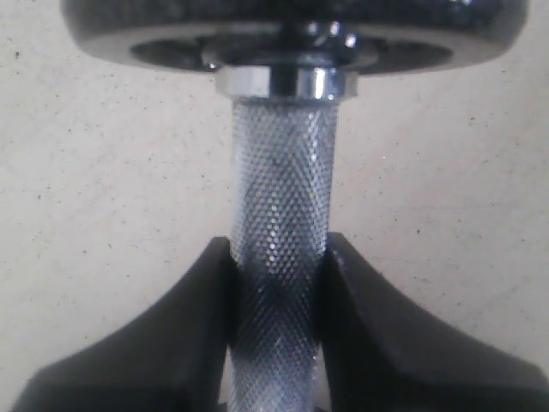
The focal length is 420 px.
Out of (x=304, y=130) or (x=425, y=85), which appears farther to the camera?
(x=425, y=85)

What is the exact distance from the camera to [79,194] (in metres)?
0.19

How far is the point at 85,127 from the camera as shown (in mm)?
195

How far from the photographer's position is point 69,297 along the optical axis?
190 millimetres

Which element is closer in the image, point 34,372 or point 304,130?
point 304,130

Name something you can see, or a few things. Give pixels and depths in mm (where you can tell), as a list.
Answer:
- small black disc [287,33]
- chrome nut [284,81]: 86 mm

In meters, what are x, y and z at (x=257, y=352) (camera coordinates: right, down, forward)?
(-0.004, 0.040, 0.103)

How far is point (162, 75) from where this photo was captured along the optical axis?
7.61 inches

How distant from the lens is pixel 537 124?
18.0cm

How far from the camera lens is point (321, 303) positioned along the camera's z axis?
0.11 meters

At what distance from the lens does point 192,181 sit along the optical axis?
0.19m

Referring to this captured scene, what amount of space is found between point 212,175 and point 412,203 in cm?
8.8

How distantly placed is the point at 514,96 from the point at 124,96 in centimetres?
17.1

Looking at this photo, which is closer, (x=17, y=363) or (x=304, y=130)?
(x=304, y=130)

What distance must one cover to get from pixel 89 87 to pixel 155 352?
0.16m

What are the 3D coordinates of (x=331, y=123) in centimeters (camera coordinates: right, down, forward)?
(1.3, -1.5, 9.7)

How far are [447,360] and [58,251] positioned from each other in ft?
0.58

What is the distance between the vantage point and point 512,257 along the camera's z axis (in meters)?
0.18
